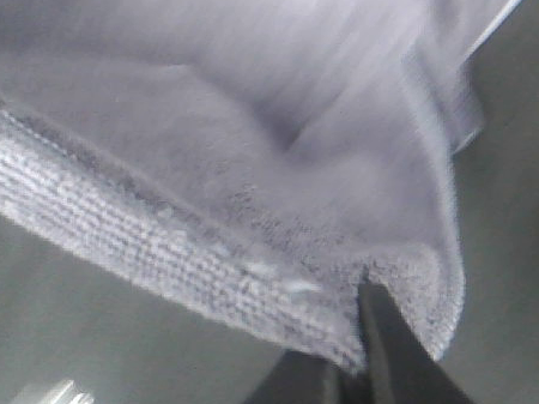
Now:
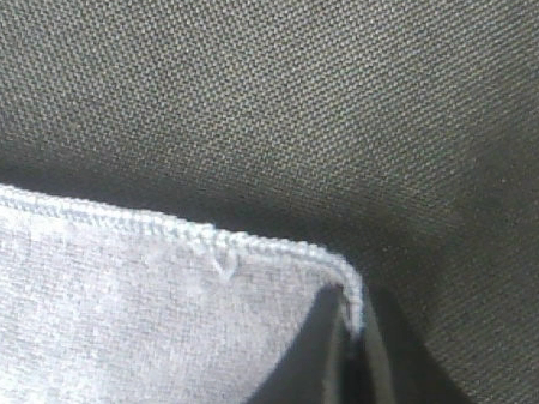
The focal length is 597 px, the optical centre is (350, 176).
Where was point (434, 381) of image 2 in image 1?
on the gripper
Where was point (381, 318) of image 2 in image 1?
on the gripper
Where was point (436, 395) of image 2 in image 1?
on the gripper
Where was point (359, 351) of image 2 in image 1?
on the gripper
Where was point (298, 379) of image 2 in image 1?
on the gripper
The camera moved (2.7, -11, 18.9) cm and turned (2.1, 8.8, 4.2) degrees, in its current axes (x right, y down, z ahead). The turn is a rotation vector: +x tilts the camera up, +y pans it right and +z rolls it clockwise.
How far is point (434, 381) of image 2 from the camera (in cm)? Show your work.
Same point in image 1: it moves with the camera, so can't triangulate
Depth: about 8.3 cm
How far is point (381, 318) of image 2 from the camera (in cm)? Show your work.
Same point in image 1: it moves with the camera, so can't triangulate
Depth: about 10.1 cm
